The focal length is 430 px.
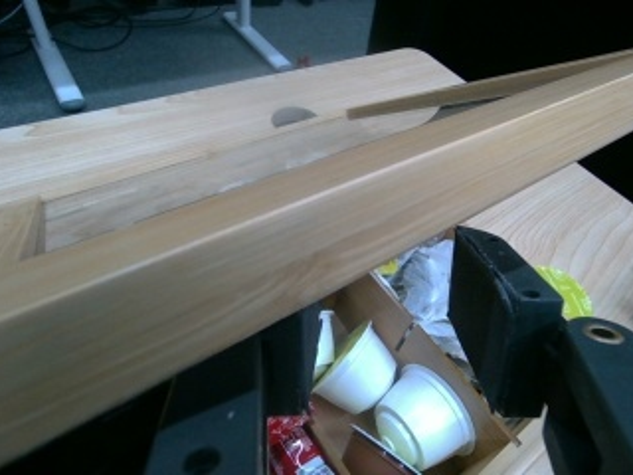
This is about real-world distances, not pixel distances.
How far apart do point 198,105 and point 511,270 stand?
1.333ft

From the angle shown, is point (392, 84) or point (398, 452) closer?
point (398, 452)

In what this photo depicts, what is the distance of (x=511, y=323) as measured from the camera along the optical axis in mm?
71

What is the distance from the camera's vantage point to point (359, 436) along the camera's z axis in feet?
0.647

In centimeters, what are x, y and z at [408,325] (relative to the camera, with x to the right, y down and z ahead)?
(4.8, 4.6, 21.9)

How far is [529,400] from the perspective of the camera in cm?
7.5

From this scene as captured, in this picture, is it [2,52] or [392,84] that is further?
[2,52]

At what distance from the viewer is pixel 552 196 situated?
41.1 cm

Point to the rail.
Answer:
(357, 204)

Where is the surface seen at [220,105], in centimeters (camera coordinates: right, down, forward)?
(-9.5, -13.2, 43.4)

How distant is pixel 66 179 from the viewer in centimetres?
34.8

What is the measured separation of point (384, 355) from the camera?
0.753ft

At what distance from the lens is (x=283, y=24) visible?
1.989 meters

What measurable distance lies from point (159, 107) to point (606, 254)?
439 mm

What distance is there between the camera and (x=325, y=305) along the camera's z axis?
244 millimetres

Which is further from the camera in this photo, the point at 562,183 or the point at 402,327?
the point at 562,183

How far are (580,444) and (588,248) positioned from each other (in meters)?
0.373

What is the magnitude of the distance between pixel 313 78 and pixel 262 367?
1.545ft
